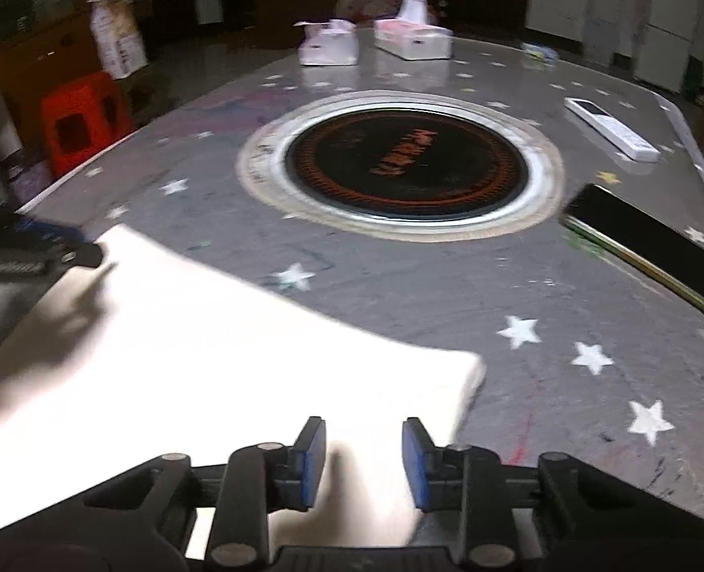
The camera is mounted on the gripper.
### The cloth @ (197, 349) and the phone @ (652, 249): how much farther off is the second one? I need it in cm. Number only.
5.3

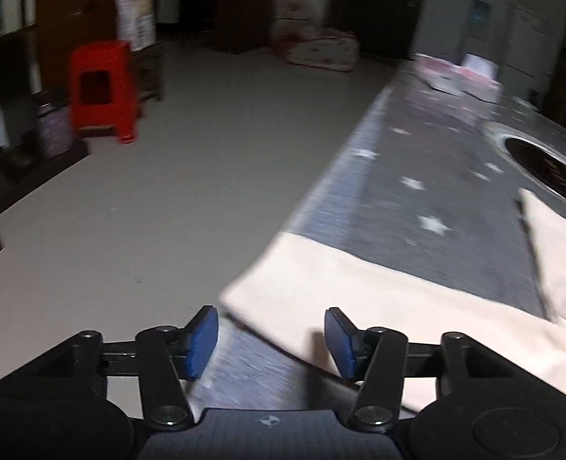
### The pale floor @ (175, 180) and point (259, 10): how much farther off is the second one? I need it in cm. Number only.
194.6

